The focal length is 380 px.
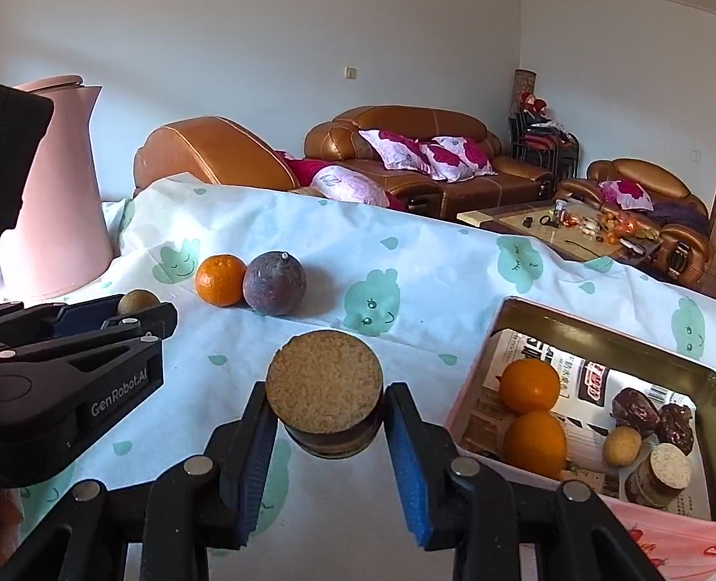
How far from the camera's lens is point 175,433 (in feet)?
0.607

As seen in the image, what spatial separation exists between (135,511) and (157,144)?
5.462ft

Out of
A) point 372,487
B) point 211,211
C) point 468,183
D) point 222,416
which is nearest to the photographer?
point 372,487

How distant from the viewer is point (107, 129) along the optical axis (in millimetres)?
1726

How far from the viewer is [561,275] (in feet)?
0.928

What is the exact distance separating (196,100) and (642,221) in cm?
339.0

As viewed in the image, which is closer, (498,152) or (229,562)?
(229,562)

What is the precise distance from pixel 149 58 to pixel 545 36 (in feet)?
13.908

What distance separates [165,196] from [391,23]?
10.306ft

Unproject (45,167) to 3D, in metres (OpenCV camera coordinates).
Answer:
(-0.290, -0.119, 0.255)

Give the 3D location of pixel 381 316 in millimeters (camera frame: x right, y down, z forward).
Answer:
(18, 21, 301)

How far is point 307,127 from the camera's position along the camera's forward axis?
258.8 cm

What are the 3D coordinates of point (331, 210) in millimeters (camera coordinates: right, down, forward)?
(-24, -74, 346)

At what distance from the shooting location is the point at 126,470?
0.156 meters

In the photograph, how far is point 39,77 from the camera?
129.7cm

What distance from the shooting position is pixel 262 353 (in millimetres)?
258

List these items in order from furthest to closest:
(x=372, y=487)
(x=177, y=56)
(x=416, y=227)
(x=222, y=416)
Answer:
(x=177, y=56) → (x=416, y=227) → (x=222, y=416) → (x=372, y=487)

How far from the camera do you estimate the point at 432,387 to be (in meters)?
0.241

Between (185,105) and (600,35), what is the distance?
4292 mm

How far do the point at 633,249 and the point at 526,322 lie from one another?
1840 mm

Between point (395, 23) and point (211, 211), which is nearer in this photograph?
point (211, 211)

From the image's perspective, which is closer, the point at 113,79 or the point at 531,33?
the point at 113,79

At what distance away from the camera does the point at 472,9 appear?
3.031 m
